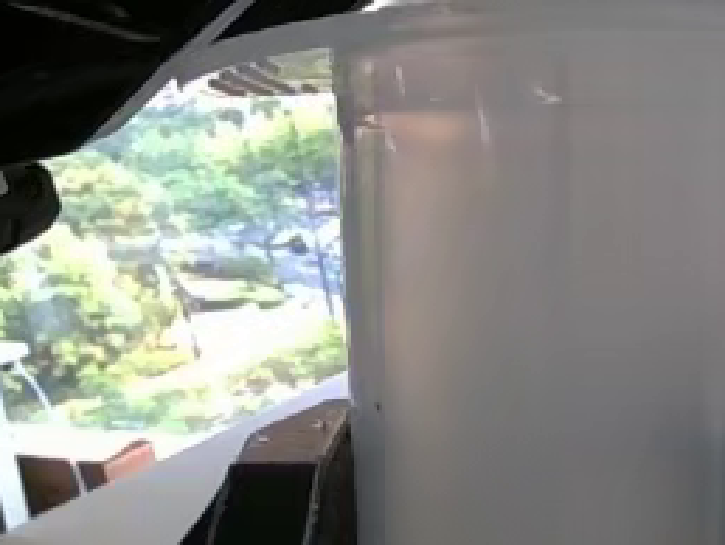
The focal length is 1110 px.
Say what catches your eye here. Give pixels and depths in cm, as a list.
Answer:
- syringe [569, 518]: 7.8 cm

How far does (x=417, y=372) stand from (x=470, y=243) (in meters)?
0.010

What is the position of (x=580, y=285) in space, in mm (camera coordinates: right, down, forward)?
(15, 1, 77)

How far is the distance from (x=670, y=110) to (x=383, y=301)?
2.4 centimetres

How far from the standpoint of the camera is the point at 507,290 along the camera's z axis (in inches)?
3.05

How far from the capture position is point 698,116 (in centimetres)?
7.6

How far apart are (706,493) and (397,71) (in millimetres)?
37

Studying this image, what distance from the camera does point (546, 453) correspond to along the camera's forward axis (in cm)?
7.8

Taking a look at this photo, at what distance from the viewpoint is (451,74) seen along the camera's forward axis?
0.251 ft

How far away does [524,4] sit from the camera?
0.242 feet

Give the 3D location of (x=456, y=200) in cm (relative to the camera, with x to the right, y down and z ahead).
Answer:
(0.7, -0.5, 7.8)

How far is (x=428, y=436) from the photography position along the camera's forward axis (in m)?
0.081

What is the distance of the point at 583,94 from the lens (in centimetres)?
7.5

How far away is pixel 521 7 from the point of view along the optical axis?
74 millimetres

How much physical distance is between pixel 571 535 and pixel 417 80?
0.034m
